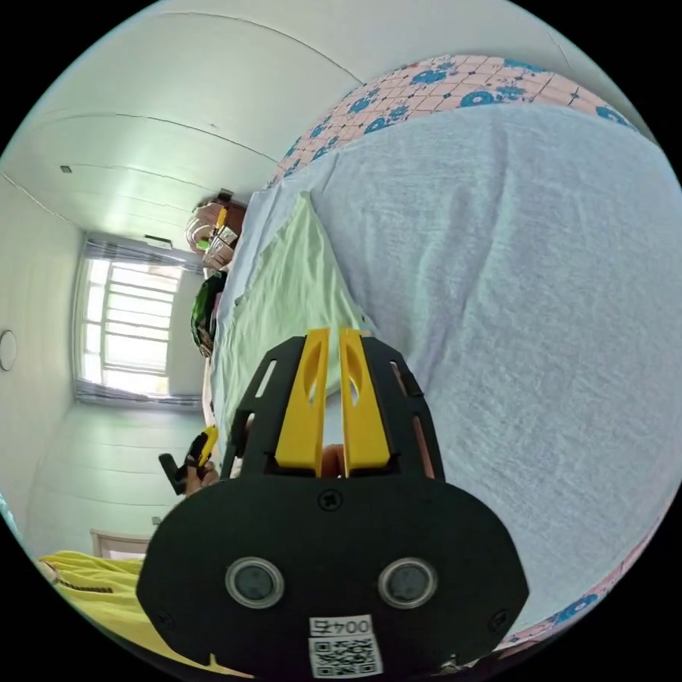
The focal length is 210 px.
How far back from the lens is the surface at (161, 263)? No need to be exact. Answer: roughly 8 ft
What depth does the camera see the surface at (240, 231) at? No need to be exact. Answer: roughly 4 ft
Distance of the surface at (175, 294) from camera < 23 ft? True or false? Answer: true
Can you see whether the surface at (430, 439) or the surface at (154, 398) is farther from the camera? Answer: the surface at (154, 398)
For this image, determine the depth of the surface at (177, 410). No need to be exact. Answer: roughly 10 ft
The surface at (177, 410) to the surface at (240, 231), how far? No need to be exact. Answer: roughly 11 ft
